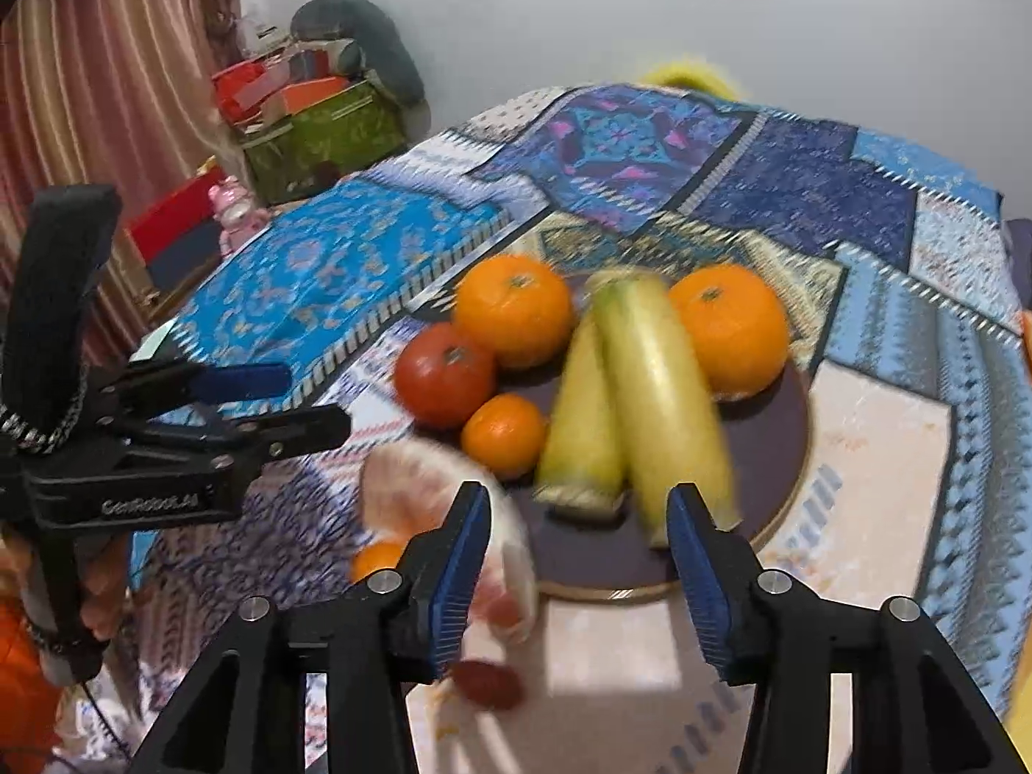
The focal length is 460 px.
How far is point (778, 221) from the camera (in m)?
0.331
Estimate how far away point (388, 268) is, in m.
0.317
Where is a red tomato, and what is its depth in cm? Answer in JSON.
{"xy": [443, 374], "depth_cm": 18.8}
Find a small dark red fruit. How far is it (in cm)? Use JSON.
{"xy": [487, 683], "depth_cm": 13.4}
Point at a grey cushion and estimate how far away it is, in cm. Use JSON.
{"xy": [378, 39], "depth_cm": 103.6}
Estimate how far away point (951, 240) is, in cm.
29.7
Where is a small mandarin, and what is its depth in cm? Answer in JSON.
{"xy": [503, 433], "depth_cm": 18.8}
